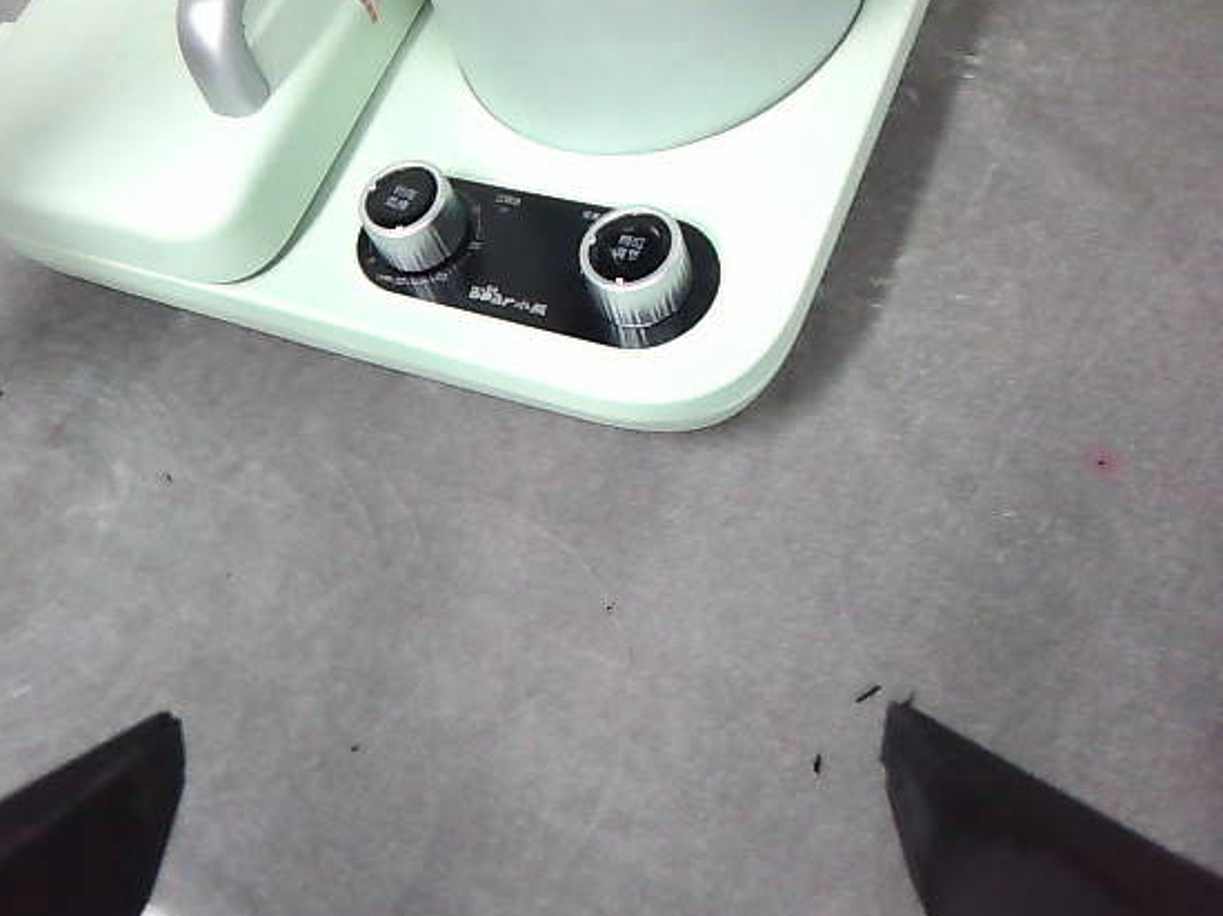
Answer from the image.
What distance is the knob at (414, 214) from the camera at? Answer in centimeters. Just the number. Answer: 34.0
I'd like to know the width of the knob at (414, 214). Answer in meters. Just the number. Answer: 0.033
